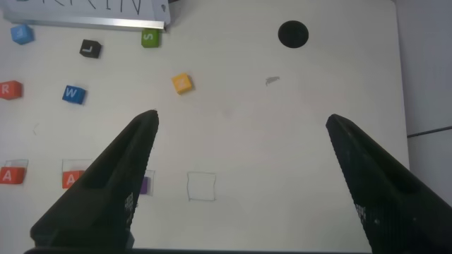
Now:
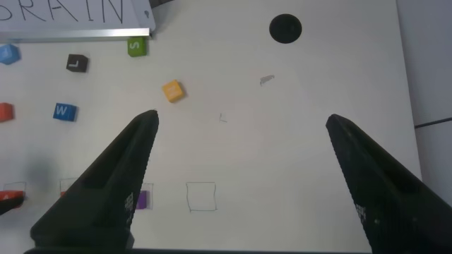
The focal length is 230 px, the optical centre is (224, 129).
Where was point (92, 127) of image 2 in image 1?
[100, 111]
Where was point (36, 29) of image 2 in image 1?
[53, 12]
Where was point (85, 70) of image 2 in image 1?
[97, 56]
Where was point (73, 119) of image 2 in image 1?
[81, 102]
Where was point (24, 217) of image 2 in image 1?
[23, 194]
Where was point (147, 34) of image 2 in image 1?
[161, 27]
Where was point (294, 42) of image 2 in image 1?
[300, 48]
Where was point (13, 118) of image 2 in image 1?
[21, 96]
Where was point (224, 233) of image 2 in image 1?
[220, 224]
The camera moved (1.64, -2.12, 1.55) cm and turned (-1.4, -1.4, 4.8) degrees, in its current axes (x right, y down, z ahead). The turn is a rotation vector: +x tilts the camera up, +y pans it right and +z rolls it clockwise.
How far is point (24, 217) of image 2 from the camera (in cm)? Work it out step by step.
Match in image 1: (23, 194)
Lens distortion: small
Corrected for the turn = (23, 194) rotated by (1.4, 1.4, -4.8) degrees = (40, 203)
Parallax in x = 40 − 24 = 16 px
Pixels from centre = 40 − 224 = -184 px
Depth = (focal length × move right − pixels from centre × move ahead) ÷ parallax = (230 × 1.64 − (-184) × 1.55) ÷ 16 = (377.2 − (-285.2)) ÷ 16 = 662.4 ÷ 16 = 41.4 cm
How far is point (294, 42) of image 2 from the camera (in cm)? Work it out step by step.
Match in image 1: (300, 48)
Lens distortion: small
Corrected for the turn = (300, 48) rotated by (1.4, 1.4, -4.8) degrees = (300, 34)
Parallax in y = 34 − 42 = -8 px, too small to triangulate
Depth by eye ≈ 41.5 cm
